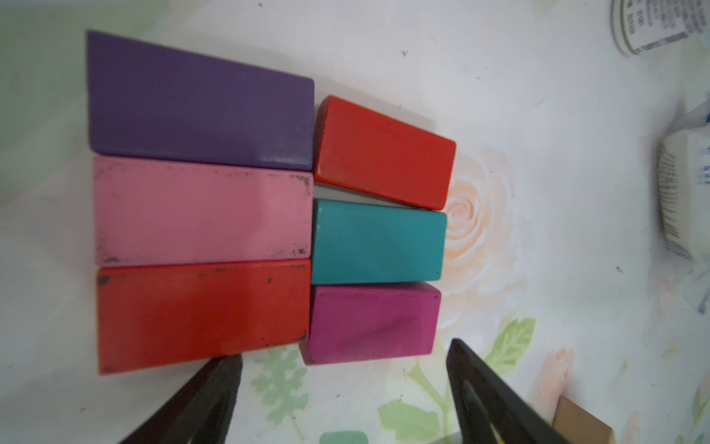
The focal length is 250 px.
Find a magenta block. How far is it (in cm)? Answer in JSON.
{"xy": [371, 325], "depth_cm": 10.3}
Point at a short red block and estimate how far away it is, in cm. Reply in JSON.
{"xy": [384, 154], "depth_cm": 9.9}
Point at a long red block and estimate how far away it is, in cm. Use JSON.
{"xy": [200, 311], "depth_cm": 7.5}
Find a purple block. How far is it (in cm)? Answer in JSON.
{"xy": [200, 104], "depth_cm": 7.2}
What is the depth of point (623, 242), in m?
0.196
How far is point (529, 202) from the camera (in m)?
0.151
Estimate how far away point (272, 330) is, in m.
0.085
